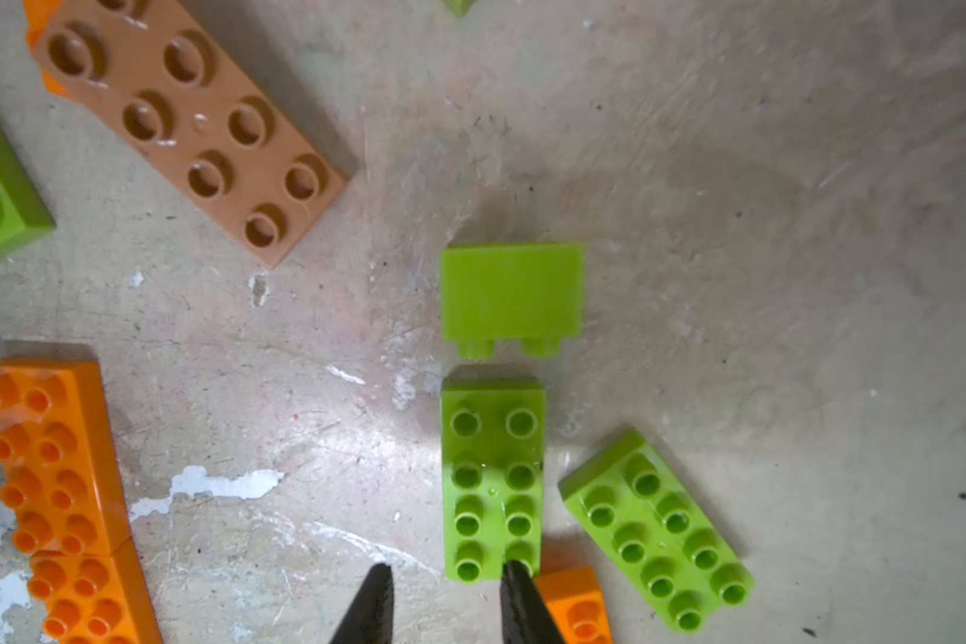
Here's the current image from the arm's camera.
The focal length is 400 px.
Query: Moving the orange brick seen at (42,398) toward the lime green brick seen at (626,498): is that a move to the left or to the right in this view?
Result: Right
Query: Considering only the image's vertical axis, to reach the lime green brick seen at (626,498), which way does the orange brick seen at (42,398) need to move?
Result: Down
